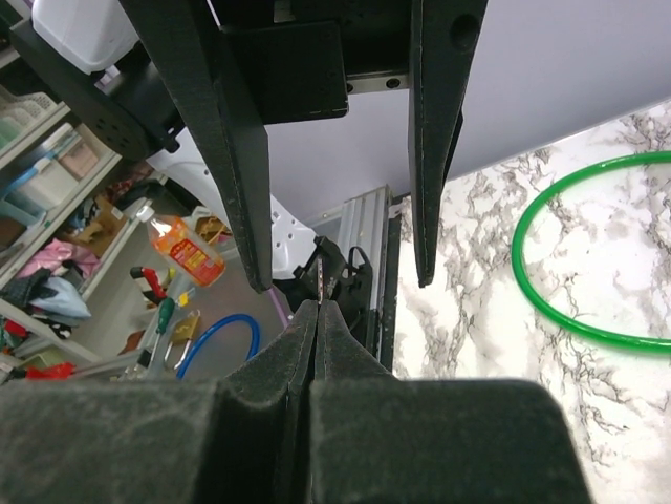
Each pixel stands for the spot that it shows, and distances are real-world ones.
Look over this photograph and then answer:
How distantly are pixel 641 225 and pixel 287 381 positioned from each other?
1.660 feet

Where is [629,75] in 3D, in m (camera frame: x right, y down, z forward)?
(0.409, -0.251, 0.571)

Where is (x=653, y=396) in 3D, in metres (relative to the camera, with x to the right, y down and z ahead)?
(0.264, 0.119, 0.341)

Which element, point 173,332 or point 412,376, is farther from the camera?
point 173,332

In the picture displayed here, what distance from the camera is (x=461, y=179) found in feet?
2.19

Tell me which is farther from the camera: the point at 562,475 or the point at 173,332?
the point at 173,332

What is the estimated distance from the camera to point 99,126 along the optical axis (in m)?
0.36

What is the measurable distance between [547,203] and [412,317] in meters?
0.23

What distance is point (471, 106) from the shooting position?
636 mm

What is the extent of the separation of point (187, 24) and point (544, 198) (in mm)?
533

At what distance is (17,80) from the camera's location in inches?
82.25

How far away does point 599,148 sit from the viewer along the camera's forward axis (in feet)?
1.81

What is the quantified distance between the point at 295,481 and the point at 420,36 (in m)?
0.11

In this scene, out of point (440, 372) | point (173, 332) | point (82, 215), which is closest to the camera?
point (440, 372)

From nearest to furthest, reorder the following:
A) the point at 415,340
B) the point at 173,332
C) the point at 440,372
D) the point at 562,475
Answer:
the point at 562,475 → the point at 440,372 → the point at 415,340 → the point at 173,332

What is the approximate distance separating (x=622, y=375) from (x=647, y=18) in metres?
0.46

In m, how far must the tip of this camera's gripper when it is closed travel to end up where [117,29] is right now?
0.29

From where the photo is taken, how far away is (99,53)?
1.017 feet

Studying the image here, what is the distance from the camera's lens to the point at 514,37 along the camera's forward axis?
55.8 cm

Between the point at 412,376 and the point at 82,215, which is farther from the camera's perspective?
the point at 82,215

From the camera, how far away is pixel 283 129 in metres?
0.71

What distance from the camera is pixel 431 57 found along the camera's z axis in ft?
0.37

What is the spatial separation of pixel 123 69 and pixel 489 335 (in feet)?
1.48

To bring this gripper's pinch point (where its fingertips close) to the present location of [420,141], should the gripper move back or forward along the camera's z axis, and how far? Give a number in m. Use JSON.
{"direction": "back", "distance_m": 0.026}

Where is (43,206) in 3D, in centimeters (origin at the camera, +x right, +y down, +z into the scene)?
(-143.4, -23.3, 197.9)

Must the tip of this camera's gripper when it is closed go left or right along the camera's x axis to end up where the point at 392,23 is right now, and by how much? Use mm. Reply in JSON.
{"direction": "right", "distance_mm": 23}

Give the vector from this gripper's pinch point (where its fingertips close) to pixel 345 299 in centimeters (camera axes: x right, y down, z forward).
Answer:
(1.6, 4.1, 40.5)
